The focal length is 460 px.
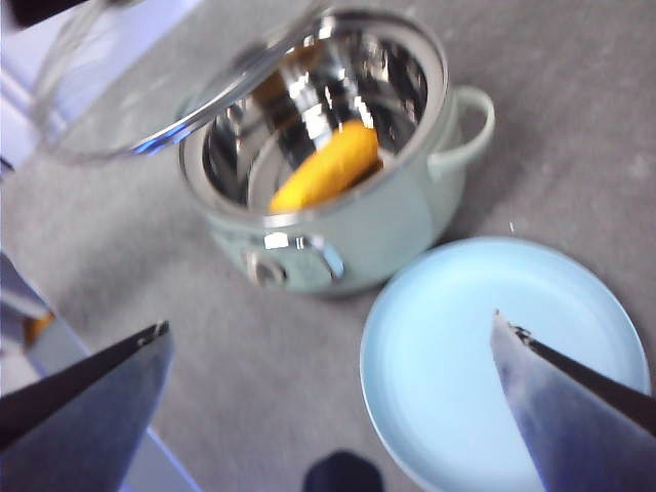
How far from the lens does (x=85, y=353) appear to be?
19.48 inches

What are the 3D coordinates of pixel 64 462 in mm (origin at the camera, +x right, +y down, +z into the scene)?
(-49, 39, 83)

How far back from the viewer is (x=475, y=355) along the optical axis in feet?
1.205

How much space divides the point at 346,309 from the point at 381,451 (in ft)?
0.410

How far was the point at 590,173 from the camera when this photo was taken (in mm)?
423

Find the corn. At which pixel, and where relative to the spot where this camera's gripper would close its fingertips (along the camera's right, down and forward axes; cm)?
(326, 165), offset (-0.9, -9.7, 28.2)

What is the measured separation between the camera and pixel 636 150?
1.381 feet

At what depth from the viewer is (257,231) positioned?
34.3cm

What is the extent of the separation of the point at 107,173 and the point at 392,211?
0.481 m

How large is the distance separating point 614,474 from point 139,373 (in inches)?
3.93

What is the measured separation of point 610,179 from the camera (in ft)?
1.358

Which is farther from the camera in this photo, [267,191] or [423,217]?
[267,191]

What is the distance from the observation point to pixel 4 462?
0.070m

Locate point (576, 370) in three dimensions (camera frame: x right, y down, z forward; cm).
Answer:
(5.3, 2.8, 10.2)

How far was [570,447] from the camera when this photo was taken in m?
0.097

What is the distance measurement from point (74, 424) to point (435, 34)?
0.614 metres

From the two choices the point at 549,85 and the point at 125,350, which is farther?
the point at 549,85

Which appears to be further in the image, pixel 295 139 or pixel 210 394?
pixel 295 139
